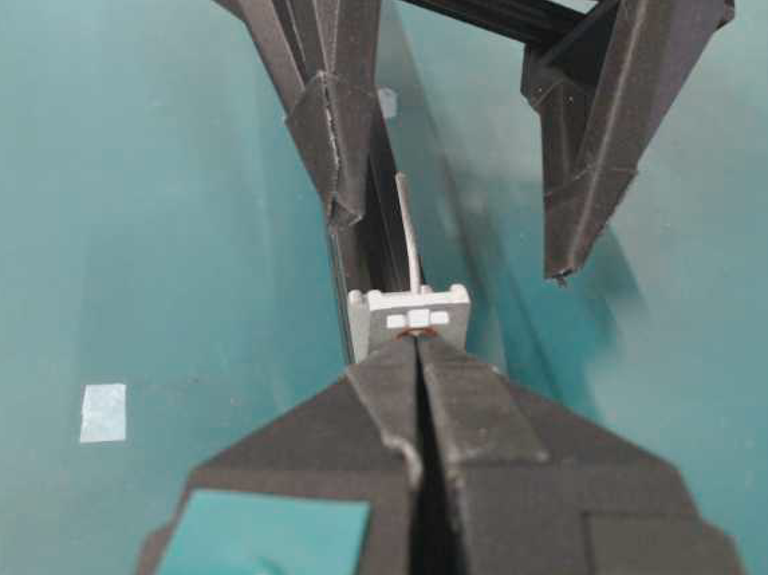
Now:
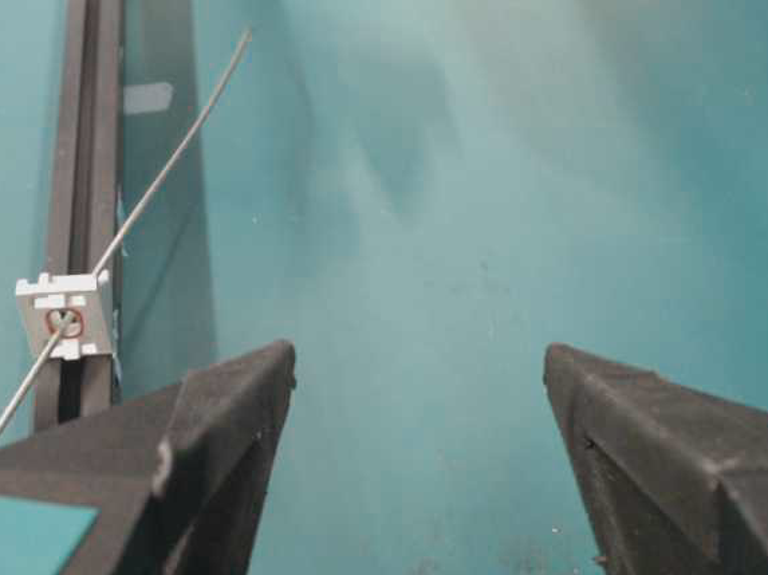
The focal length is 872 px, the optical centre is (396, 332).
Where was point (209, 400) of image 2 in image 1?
on the gripper
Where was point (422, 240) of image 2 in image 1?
[725, 252]
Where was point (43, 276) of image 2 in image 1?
[355, 293]
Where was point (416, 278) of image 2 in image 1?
[731, 296]
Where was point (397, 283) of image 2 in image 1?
[711, 303]
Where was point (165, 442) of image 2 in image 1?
on the gripper
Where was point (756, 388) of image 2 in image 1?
out of view
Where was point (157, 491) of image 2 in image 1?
on the gripper
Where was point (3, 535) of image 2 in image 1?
on the gripper
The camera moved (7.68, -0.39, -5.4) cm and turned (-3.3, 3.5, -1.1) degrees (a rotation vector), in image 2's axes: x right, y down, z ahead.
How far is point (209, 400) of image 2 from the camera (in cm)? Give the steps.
Same point in image 1: it moves with the camera, so can't triangulate
Depth ≈ 10.7 cm
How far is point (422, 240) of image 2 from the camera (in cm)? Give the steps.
Same point in image 1: (725, 252)
Lens distortion: small
Corrected for the turn = (725, 252) rotated by (3.3, -3.5, 1.1) degrees = (669, 209)
Shift in x = 669 − 422 = 247 px
Pixels from centre = 669 − 396 = 273 px
Depth = (focal length × move right − pixels from centre × move ahead) / shift = (872 × 7.68 − 273 × (-5.4)) / 247 = (6696.96 − (-1474.2)) / 247 = 8171.16 / 247 = 33.1 cm
